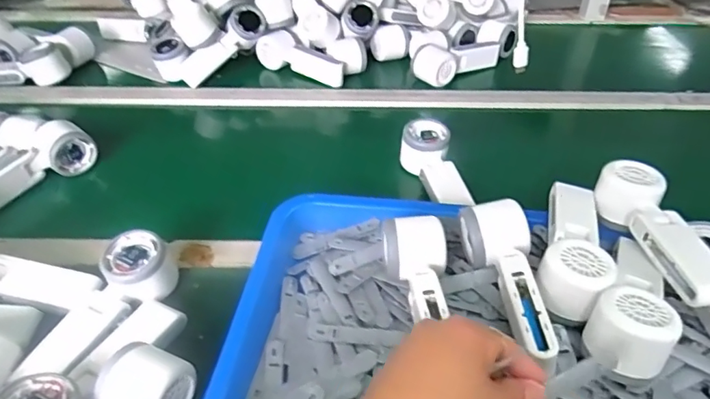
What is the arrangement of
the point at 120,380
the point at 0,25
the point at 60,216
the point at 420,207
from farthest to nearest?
the point at 0,25
the point at 60,216
the point at 420,207
the point at 120,380

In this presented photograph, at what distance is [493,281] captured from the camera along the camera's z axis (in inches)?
18.82

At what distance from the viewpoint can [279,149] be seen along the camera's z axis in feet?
3.533

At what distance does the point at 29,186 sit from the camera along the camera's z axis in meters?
0.676

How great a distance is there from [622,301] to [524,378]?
0.374 ft

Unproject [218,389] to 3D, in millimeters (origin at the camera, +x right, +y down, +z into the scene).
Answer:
(-105, 146, 403)

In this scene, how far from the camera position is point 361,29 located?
2.981ft

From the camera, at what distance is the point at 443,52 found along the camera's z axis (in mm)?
865

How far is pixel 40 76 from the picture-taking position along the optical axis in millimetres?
881

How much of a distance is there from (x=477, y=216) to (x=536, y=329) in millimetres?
119

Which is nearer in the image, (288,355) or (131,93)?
(288,355)

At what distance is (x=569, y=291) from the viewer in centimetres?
43.2

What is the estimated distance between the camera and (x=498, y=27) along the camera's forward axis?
3.217 feet

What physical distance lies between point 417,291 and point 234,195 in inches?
28.10

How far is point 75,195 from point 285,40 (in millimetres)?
424

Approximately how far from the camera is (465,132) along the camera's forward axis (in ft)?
4.369

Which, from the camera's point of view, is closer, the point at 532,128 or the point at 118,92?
the point at 118,92

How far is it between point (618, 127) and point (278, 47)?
81.4 cm

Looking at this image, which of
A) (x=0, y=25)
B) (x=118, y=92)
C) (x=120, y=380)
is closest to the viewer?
(x=120, y=380)

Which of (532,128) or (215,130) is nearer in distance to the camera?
(215,130)

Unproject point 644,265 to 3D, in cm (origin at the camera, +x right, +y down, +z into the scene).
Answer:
(26.0, 5.9, 47.2)

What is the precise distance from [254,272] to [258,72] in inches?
22.99

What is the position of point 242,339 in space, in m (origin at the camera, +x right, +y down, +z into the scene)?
(-0.095, 0.118, 0.443)
